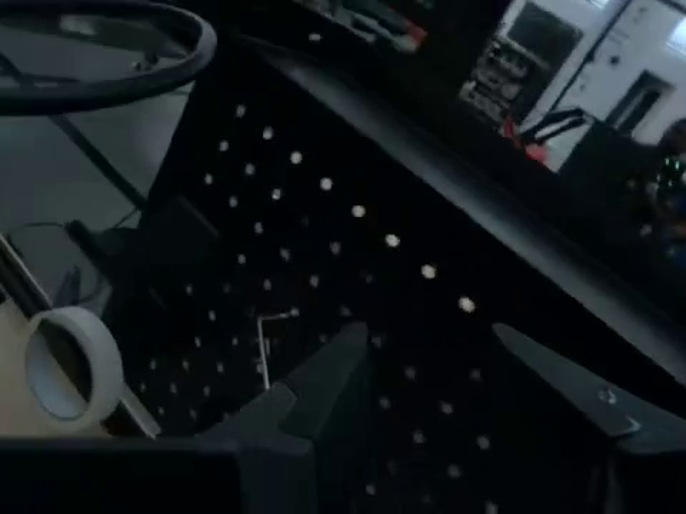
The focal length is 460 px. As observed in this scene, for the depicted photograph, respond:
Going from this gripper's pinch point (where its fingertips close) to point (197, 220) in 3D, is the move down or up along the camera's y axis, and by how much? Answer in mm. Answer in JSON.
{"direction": "up", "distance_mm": 48}

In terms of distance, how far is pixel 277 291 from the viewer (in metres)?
0.362

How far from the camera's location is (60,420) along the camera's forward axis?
1.273 feet

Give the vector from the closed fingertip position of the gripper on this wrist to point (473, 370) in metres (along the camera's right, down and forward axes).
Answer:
(0.062, 0.052, 0.177)

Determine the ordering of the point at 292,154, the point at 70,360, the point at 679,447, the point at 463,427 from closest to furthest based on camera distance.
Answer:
1. the point at 679,447
2. the point at 463,427
3. the point at 292,154
4. the point at 70,360

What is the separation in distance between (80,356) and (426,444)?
0.275 m

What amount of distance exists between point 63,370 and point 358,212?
28.4 cm

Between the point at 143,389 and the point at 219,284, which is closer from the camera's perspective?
the point at 219,284

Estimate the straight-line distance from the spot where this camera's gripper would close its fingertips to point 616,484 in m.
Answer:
0.057

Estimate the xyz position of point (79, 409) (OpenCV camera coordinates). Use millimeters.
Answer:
(-209, 121, 386)

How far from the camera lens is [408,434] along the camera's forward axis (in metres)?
0.317

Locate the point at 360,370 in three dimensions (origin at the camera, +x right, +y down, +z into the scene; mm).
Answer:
(4, 22, 89)

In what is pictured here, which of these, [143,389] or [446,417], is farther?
[143,389]

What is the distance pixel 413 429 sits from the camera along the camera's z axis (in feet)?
1.032

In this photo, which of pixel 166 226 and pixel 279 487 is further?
pixel 166 226

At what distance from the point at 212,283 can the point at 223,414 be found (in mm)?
116

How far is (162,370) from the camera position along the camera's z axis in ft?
1.475

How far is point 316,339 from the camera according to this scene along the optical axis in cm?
34.9

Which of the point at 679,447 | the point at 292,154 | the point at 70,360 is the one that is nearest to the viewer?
the point at 679,447

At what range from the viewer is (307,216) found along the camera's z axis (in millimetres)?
337

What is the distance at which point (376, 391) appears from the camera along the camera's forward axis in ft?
1.072

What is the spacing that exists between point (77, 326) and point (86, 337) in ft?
0.037

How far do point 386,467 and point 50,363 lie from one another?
11.55 inches

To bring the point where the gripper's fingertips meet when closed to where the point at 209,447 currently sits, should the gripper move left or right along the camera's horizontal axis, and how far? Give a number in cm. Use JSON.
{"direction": "left", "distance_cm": 3.0}

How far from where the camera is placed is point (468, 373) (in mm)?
288

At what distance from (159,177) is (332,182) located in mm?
173

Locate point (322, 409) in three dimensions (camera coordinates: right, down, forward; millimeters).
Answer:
(-3, 22, 67)
